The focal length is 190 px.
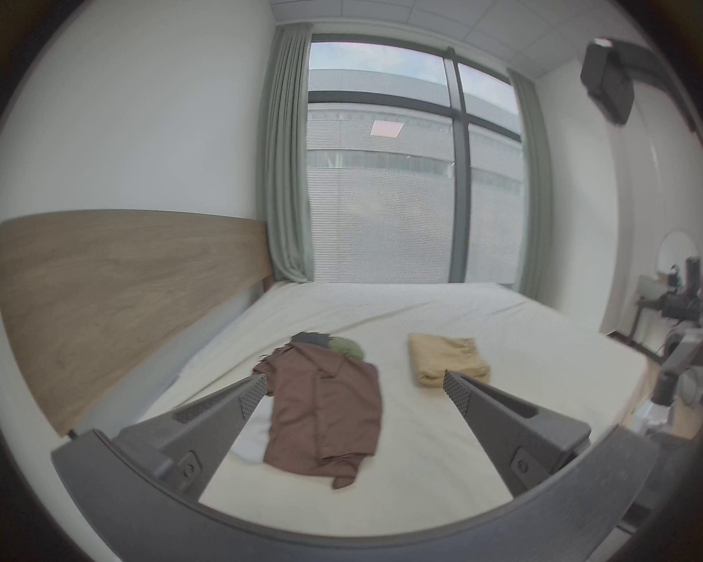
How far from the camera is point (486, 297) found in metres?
1.170

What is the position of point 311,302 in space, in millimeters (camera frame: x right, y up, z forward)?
(-221, -117, 1049)

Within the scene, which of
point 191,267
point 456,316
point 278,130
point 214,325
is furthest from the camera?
point 278,130

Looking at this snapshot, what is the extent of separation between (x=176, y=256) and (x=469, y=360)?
3.244ft

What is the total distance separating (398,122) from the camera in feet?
4.370

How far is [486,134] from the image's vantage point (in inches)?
52.34

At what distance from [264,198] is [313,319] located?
0.964 metres

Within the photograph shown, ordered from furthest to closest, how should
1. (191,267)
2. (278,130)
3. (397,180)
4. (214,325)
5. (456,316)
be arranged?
(397,180), (278,130), (456,316), (214,325), (191,267)

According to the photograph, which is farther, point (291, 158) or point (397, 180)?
point (397, 180)

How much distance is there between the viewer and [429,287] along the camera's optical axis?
1416 millimetres

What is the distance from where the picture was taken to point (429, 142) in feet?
4.577

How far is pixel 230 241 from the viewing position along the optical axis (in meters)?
0.846

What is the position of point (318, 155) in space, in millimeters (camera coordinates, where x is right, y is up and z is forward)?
(-266, 1022, 1354)

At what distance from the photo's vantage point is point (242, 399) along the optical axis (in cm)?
6.7

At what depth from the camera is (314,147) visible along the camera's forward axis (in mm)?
1334

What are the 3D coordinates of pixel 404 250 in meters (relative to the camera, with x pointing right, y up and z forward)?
(0.465, 0.274, 1.607)

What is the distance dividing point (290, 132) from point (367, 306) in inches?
52.61

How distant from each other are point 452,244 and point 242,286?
172.4 cm

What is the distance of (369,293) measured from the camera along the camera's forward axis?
1247 mm

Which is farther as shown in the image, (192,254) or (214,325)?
(214,325)

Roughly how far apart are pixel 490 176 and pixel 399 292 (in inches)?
57.43

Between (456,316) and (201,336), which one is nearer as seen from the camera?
(201,336)

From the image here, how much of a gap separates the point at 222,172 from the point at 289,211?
55.8cm
